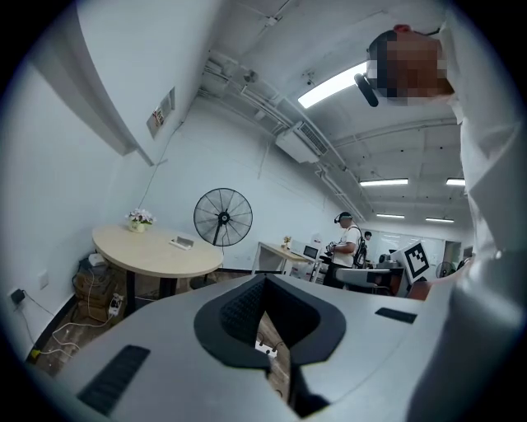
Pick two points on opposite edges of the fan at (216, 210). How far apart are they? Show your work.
Physical span ≈ 79.1 cm
Endpoints: (202, 196), (243, 237)
Apparent span = √((243 − 202)² + (237 − 196)²) = 58 px
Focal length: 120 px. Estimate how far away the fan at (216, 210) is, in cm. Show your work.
Distance = focal length × physical span ÷ apparent span = 120 × 79.1 ÷ 58 = 163.7 cm
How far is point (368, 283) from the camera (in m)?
0.147
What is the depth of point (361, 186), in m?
3.654
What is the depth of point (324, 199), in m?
4.081
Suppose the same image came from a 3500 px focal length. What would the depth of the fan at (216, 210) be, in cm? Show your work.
Distance = focal length × physical span ÷ apparent span = 3500 × 79.1 ÷ 58 = 4773.3 cm
